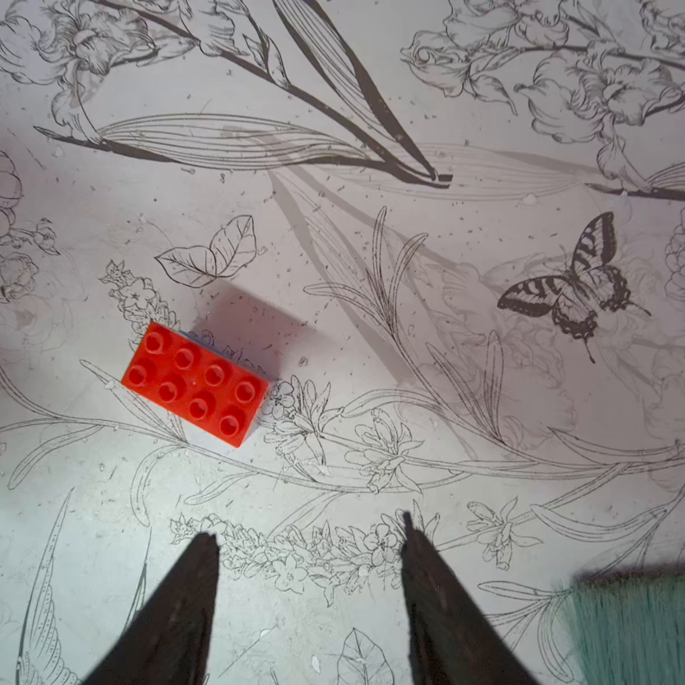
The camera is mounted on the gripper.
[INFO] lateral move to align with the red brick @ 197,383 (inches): 2.1 left
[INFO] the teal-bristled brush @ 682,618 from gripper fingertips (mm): 258
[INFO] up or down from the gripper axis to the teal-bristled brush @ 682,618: down
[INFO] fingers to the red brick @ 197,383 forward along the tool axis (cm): 9.0
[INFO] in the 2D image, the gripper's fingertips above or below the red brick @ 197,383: below
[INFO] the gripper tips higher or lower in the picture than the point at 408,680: higher
